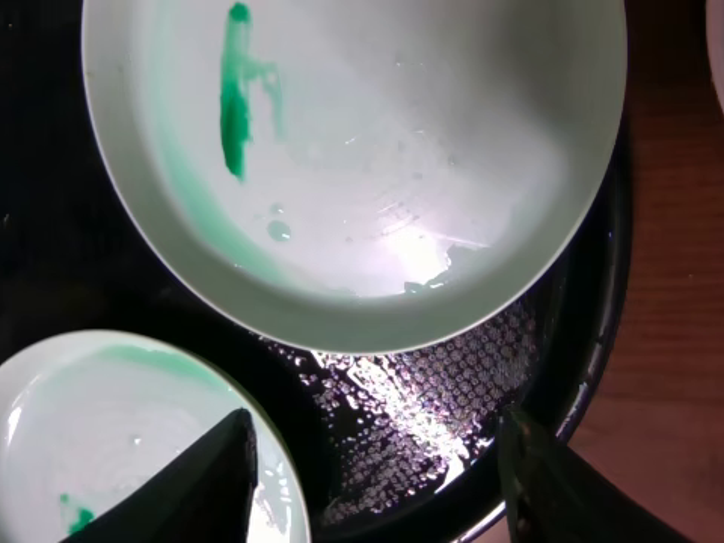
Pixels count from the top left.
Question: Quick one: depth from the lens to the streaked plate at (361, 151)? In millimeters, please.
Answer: Close to 188 millimeters.

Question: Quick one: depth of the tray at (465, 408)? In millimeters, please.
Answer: Close to 210 millimeters.

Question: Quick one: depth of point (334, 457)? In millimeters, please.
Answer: Close to 232 millimeters.

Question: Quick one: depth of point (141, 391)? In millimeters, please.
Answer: Close to 238 millimeters.

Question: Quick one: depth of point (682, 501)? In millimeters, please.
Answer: Close to 204 millimeters.

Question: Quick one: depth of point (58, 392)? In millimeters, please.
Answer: Close to 246 millimeters.

